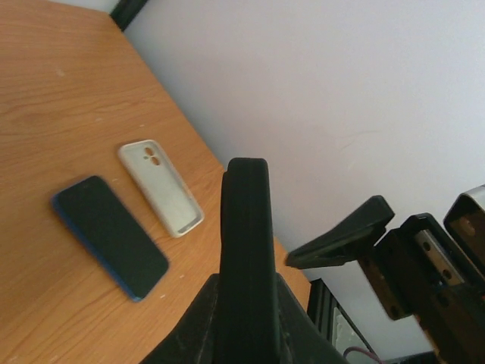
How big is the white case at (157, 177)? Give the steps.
True span ≈ 15.4 cm
Edge pixels: (134, 142), (191, 229)
Span in pixels = √((191 - 134)² + (229 - 142)²) = 104 px
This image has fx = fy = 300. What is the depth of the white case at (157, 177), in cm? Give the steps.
Depth = focal length · true span / span in pixels = 300 · 15.4 / 104 = 44.4 cm
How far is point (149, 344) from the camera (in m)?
0.31
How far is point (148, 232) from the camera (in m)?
0.38
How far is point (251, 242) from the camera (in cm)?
7.5
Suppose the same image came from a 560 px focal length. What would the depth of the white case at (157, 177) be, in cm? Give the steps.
Depth = focal length · true span / span in pixels = 560 · 15.4 / 104 = 82.9 cm
